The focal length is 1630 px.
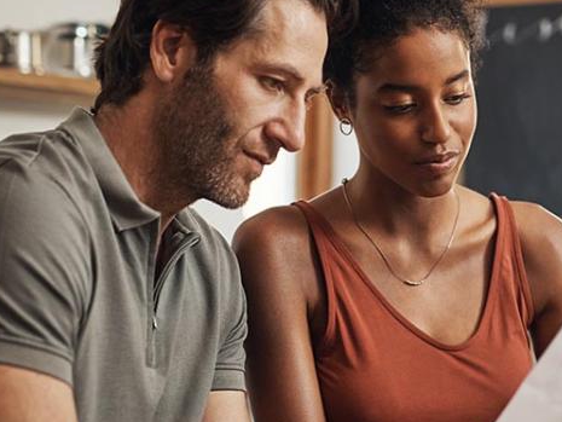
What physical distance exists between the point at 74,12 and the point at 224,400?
2.69m

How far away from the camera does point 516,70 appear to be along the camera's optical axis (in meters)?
5.41

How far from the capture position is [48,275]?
1.47m

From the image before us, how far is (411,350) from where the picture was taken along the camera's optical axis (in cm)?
195

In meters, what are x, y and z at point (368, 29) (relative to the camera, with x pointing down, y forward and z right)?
(-0.21, 1.93, 0.10)

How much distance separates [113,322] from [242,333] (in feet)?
0.88

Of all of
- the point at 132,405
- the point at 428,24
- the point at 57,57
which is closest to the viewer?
the point at 132,405

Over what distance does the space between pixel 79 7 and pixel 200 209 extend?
0.63m

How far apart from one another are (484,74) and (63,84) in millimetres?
1932

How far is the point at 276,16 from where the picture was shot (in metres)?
1.71

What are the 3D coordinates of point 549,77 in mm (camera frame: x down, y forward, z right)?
(-438, 5350, 883)

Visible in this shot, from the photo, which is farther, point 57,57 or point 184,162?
point 57,57

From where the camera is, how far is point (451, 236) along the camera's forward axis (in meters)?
2.06

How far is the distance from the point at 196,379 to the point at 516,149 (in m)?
3.81

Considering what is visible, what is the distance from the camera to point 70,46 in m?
4.00

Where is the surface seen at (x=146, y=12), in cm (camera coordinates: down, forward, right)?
(-21, 177, -14)

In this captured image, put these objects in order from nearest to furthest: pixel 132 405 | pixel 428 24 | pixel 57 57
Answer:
pixel 132 405 < pixel 428 24 < pixel 57 57

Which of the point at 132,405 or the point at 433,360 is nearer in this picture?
the point at 132,405

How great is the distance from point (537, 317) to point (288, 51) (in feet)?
1.89

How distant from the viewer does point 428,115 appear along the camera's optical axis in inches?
74.2

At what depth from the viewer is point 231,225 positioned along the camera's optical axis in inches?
182

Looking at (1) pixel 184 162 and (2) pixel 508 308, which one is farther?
(2) pixel 508 308

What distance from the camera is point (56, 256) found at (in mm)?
1480
